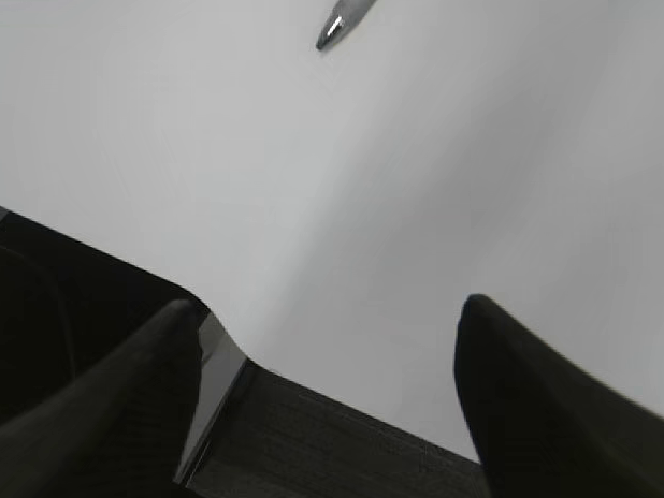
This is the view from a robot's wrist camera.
Which sits further from the lens, the point at (248,145) or the point at (320,437)?
=> The point at (320,437).
Find the depth of the point at (315,348).
=> 27.5 cm.
Looking at this photo, is the point at (393,281) or the point at (291,406) farther from where the picture was taken?
=> The point at (291,406).
Report the depth value at the point at (393,266).
=> 26.0 cm.
